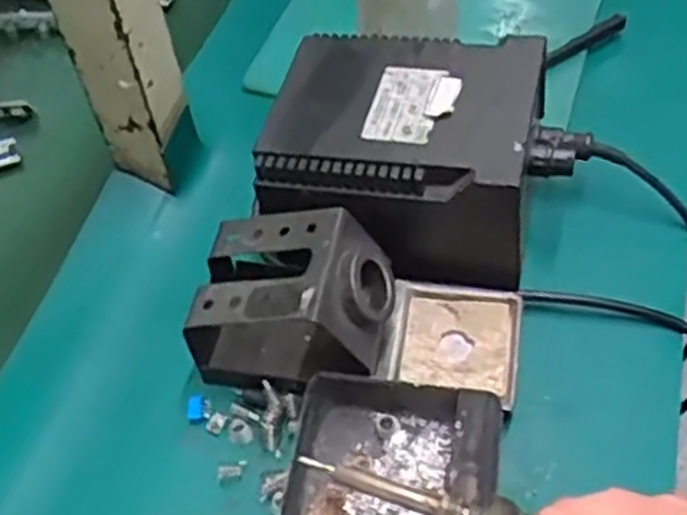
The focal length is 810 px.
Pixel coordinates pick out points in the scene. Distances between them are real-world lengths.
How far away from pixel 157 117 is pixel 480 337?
8.54 inches

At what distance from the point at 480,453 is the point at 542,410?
0.209ft

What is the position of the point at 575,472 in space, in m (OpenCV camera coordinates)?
(0.111, 0.103, 0.385)

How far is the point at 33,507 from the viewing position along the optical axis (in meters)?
0.410

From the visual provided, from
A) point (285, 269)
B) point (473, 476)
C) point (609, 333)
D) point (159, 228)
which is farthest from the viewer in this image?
point (159, 228)

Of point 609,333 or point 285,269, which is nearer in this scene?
point 285,269

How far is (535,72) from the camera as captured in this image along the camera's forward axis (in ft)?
1.362

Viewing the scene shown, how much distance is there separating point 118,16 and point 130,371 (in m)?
0.189

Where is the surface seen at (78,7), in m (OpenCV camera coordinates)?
(-0.131, -0.124, 0.407)

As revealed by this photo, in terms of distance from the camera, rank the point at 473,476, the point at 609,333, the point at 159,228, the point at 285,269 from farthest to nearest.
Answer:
the point at 159,228 → the point at 609,333 → the point at 285,269 → the point at 473,476

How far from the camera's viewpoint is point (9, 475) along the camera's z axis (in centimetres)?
42.7

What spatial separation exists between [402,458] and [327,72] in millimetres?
204

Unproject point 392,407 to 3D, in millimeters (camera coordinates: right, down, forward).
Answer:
(24, 75, 406)

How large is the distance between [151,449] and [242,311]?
0.095 m

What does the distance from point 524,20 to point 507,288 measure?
25.8 centimetres

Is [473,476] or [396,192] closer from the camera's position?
[473,476]

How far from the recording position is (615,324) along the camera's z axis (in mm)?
428

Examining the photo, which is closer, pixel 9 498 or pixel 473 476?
pixel 473 476

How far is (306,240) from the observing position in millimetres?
394

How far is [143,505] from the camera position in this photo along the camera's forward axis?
39.6 centimetres

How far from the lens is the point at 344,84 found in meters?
0.431

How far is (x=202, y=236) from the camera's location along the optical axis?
48.1 cm

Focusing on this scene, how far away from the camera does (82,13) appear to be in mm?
409
